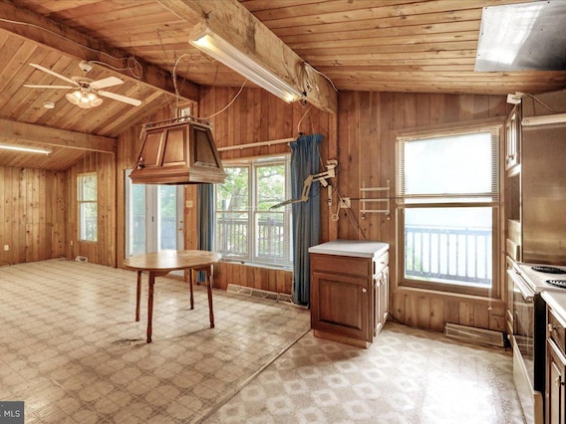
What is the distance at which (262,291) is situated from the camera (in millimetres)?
4329

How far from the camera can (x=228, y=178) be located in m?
4.80

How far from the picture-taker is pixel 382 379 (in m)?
2.34

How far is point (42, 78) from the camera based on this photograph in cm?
415

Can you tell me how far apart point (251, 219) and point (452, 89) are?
2952 mm

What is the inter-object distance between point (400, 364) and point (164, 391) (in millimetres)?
1891

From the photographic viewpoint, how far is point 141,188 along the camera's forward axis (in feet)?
20.0

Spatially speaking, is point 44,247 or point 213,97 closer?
point 213,97

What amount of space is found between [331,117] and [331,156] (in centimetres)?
48

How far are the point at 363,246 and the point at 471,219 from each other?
1152mm

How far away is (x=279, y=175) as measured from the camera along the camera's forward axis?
4317 millimetres

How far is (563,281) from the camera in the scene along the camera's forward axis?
168cm

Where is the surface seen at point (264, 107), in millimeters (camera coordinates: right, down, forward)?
(-270, -1502, 4298)

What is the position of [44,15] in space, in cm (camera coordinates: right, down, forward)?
(-235, -194, 286)

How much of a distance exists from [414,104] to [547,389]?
2718 mm

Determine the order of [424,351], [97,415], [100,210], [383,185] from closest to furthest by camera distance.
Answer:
[97,415] < [424,351] < [383,185] < [100,210]

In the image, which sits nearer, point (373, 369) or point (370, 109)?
point (373, 369)

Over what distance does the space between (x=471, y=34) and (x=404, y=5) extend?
53 cm

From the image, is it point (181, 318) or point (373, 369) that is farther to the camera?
point (181, 318)

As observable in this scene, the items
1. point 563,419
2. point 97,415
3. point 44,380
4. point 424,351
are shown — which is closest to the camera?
point 563,419

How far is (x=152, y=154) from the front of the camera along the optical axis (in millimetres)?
3061

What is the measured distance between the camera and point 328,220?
3813mm

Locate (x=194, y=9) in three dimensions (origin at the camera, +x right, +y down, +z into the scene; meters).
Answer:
(-0.48, -1.10, 1.60)
